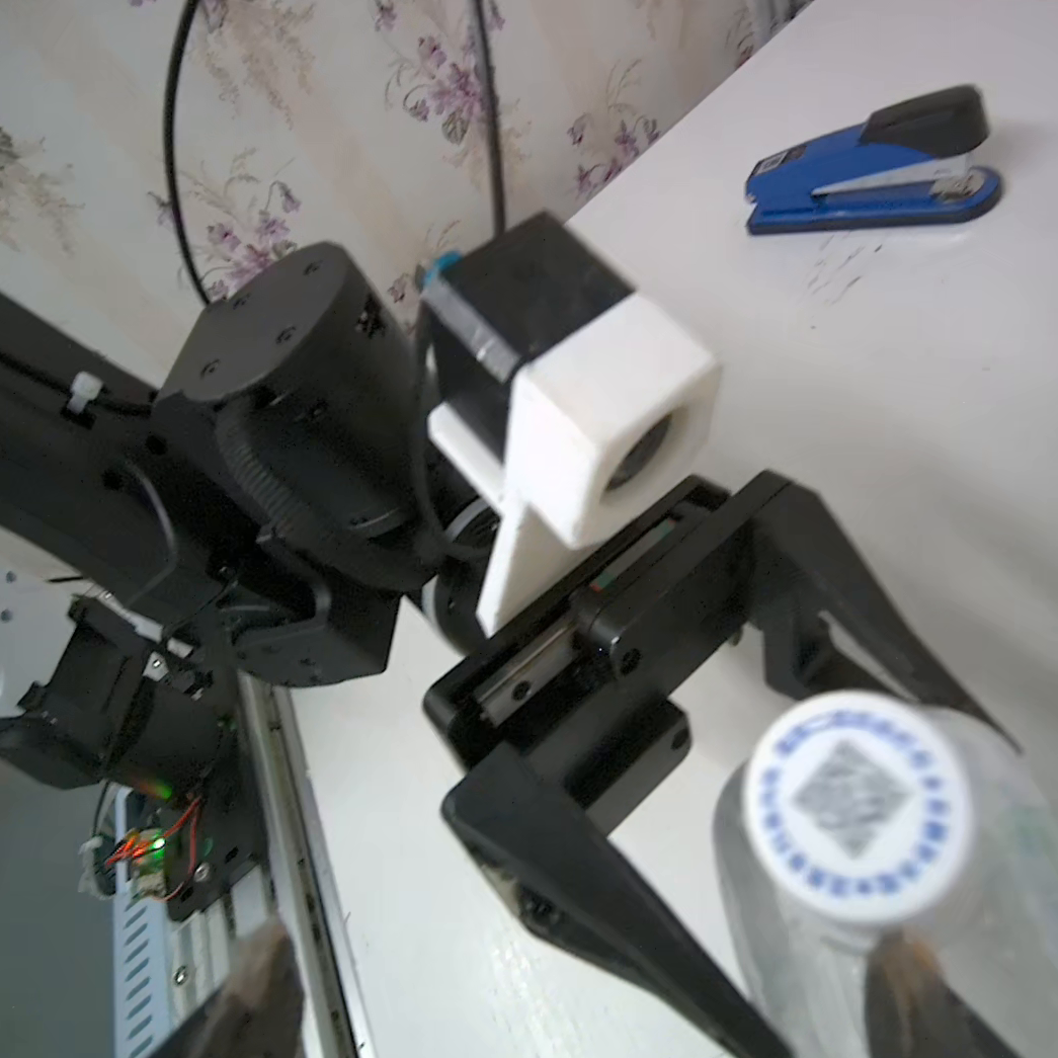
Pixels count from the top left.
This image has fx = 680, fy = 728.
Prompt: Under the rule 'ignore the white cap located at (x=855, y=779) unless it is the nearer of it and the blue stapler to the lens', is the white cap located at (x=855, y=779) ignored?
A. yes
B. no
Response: B.

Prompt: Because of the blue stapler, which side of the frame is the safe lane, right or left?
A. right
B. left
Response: B.

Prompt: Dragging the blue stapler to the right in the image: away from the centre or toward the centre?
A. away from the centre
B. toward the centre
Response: A.

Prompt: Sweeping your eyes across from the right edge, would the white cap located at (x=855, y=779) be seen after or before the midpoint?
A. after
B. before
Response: B.

